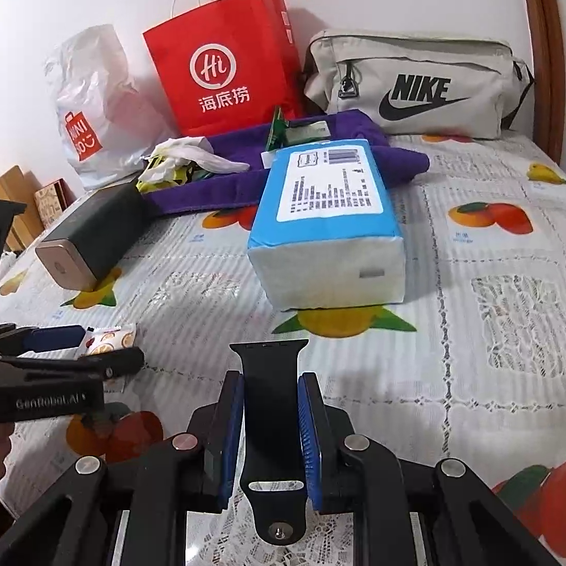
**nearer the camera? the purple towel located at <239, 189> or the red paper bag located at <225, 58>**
The purple towel, I think.

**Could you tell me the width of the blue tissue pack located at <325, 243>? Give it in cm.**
9 cm wide.

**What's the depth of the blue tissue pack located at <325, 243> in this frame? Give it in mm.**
Looks like 168 mm.

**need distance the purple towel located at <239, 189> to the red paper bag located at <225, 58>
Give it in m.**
I get 0.29 m.

